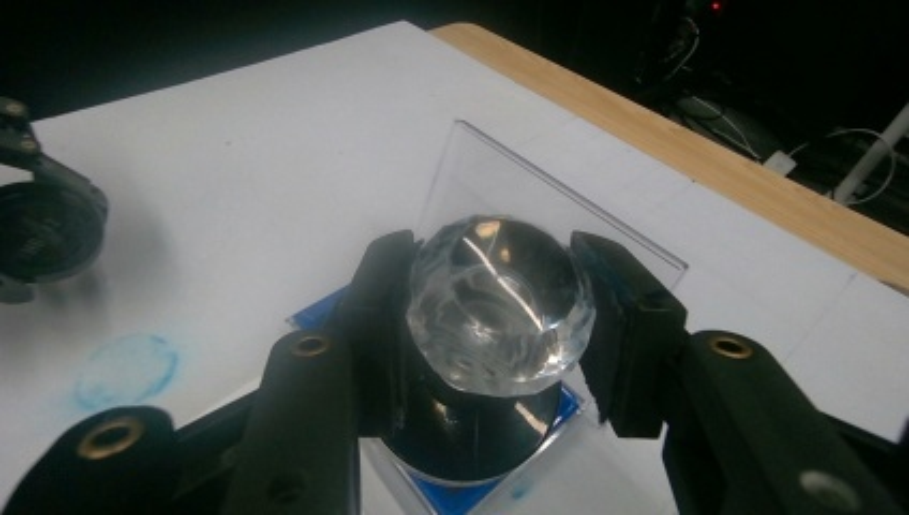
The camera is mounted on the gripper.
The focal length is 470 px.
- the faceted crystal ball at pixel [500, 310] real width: 3.5 centimeters.
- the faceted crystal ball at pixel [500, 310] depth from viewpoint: 8.7 centimeters.
